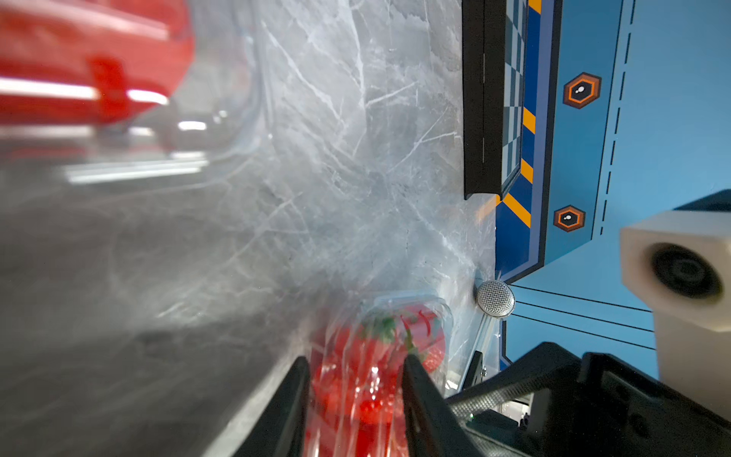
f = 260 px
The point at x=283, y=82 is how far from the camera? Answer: About 9.1 cm.
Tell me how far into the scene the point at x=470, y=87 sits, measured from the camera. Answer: About 25.0 cm.
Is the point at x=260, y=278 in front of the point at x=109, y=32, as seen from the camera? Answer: No.
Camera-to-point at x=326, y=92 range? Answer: About 10.9 cm.
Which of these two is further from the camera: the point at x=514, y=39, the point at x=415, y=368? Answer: The point at x=514, y=39.
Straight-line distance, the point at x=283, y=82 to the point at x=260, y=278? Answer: About 6.6 cm.
